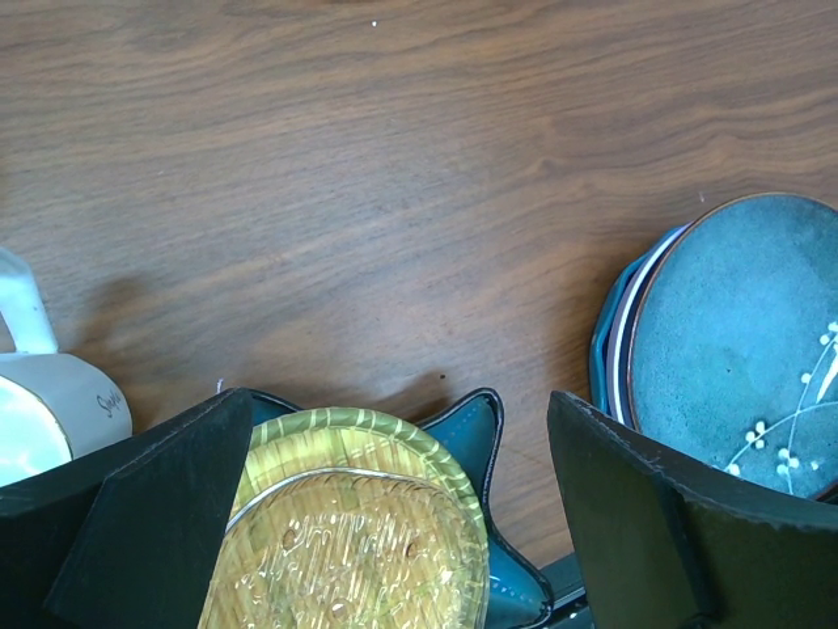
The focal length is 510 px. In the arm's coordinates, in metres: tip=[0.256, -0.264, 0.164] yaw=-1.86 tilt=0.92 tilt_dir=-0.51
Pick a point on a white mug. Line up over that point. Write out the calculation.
White mug: at (66, 412)
Spot straight below the gripper: (335, 372)
Error right in the picture: about -0.100 m
Error up in the picture: about -0.006 m
Picture right, in the arm's axes = (cos(yaw), sin(yaw)) = (cos(-1.86), sin(-1.86)) = (-0.285, -0.958)
Picture up, in the arm's axes = (-sin(yaw), cos(yaw)) = (0.958, -0.285)
Move = error right * picture right + error up * picture up = -0.100 * (-0.285, -0.958) + (-0.006) * (0.958, -0.285) = (0.023, 0.098) m
New position = tip + move = (0.256, -0.264) + (0.023, 0.098) = (0.279, -0.166) m
Length of the move = sqrt(0.023^2 + 0.098^2) = 0.101 m
Lined up before moving (within 0.02 m)? 0.101 >= 0.02, so no
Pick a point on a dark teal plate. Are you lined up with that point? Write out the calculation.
Dark teal plate: at (735, 353)
Spot straight below the gripper: (335, 372)
Error right in the picture: about 0.263 m
Error up in the picture: about 0.010 m
Picture right, in the arm's axes = (cos(yaw), sin(yaw)) = (cos(-1.86), sin(-1.86)) = (-0.285, -0.958)
Picture up, in the arm's axes = (-sin(yaw), cos(yaw)) = (0.958, -0.285)
Move = error right * picture right + error up * picture up = 0.263 * (-0.285, -0.958) + 0.010 * (0.958, -0.285) = (-0.065, -0.255) m
New position = tip + move = (0.256, -0.264) + (-0.065, -0.255) = (0.191, -0.519) m
Length of the move = sqrt((-0.065)^2 + (-0.255)^2) = 0.263 m
Lined up (within 0.02 m)? 0.263 >= 0.02, so no
